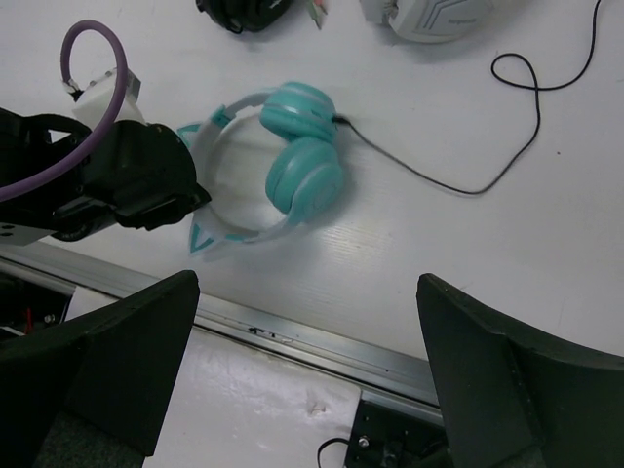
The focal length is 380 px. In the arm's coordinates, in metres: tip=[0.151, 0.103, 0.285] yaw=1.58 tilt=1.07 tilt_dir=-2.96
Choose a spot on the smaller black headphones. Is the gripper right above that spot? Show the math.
Smaller black headphones: at (237, 15)
Spot straight below the gripper: (395, 292)
Gap right in the image ≈ -0.171 m
Gap up in the image ≈ 0.334 m
Image right, in the arm's axes = (cos(yaw), sin(yaw)) = (cos(1.58), sin(1.58)) = (-0.009, 1.000)
Image up, in the arm's axes = (-sin(yaw), cos(yaw)) = (-1.000, -0.009)
Move = gap right · image right + gap up · image up = -0.171 · (-0.009, 1.000) + 0.334 · (-1.000, -0.009) = (-0.332, -0.174) m
Target = tip + move = (0.151, 0.103) + (-0.332, -0.174) = (-0.181, -0.071) m
Length of the move = √((-0.332)² + (-0.174)²) = 0.375 m
Lined up (within 0.02 m)? 0.375 ≥ 0.02, so no
